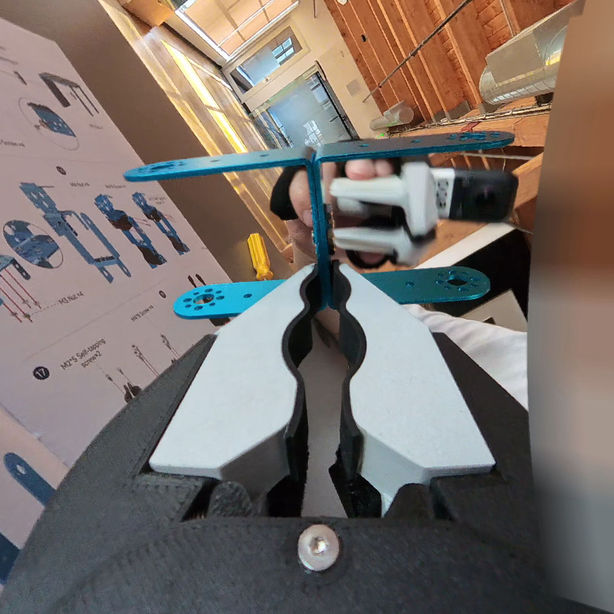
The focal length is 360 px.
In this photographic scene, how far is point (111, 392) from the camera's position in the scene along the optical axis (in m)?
0.156

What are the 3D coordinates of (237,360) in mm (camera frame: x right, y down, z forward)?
(-16, 13, 89)

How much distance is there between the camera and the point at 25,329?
138 millimetres

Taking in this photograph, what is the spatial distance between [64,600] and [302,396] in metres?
0.046

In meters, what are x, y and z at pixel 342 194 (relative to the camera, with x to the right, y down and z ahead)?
(0.022, -0.067, 0.207)

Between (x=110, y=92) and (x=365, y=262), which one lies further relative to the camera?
(x=110, y=92)

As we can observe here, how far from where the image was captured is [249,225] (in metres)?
0.455

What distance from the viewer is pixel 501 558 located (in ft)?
0.158

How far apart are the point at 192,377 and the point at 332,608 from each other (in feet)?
0.176

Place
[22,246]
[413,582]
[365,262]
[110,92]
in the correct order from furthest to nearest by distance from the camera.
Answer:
[110,92] → [365,262] → [22,246] → [413,582]

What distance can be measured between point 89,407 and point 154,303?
80 millimetres

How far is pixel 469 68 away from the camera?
3891 mm

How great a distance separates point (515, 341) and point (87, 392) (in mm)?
414

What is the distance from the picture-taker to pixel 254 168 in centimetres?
12.6

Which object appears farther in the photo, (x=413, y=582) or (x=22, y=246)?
(x=22, y=246)

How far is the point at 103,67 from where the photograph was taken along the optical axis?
12.82 inches

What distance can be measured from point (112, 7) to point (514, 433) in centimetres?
609.0

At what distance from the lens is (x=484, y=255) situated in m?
4.731

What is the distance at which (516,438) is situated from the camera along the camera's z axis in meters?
0.067

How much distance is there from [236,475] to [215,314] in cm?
8.3

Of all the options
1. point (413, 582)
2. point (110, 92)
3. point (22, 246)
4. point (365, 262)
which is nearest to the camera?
point (413, 582)

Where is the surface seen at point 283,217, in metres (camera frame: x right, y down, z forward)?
(-0.018, -0.078, 0.305)

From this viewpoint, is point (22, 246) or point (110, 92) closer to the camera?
point (22, 246)
